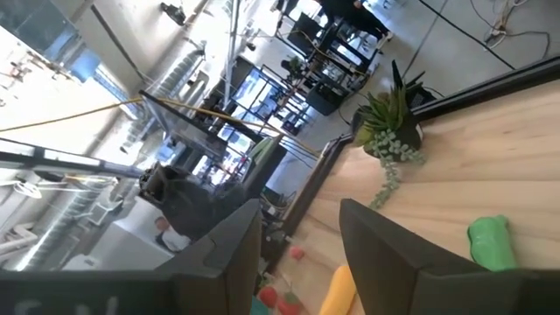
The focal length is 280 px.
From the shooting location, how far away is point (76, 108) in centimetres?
316.7

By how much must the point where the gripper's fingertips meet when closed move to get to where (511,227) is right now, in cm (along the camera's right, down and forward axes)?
(20.3, 4.5, 14.7)

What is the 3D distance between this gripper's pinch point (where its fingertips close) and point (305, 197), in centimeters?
70.0

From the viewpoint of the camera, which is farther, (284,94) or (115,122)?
(284,94)

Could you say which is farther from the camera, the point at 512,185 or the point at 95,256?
the point at 95,256

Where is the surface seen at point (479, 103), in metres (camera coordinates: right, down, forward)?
(0.287, -0.078, 0.397)

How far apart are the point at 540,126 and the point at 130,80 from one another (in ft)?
14.627

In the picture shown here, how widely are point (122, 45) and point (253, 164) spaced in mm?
3260

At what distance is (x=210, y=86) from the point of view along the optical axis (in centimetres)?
463.4

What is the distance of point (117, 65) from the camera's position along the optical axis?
11.739 feet

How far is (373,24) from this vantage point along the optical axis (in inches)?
153.36

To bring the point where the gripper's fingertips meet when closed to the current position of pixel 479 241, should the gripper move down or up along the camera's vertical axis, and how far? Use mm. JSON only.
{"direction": "down", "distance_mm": 54}

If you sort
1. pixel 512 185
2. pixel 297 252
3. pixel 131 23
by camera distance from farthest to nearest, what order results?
pixel 131 23 > pixel 297 252 > pixel 512 185

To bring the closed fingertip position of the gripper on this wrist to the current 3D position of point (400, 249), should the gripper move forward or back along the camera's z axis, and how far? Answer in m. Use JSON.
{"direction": "back", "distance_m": 0.042}

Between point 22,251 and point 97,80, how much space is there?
7.849 ft

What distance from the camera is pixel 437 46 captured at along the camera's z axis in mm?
2813

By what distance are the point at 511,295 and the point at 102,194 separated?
190.14 inches

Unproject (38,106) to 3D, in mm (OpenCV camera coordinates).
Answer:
(-2321, -511, 2724)

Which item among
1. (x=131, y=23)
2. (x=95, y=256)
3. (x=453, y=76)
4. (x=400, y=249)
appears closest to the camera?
(x=400, y=249)

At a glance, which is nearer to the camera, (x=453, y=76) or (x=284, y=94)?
(x=453, y=76)

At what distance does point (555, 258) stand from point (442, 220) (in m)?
0.120

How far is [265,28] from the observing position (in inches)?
174.54

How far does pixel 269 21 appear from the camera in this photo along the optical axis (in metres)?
4.391

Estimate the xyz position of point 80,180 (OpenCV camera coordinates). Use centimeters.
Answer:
(-269.6, 29.7, 383.0)

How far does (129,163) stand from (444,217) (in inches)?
173.82

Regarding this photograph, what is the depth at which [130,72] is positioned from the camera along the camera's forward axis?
386.1 centimetres

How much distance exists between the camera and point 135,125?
13.216ft
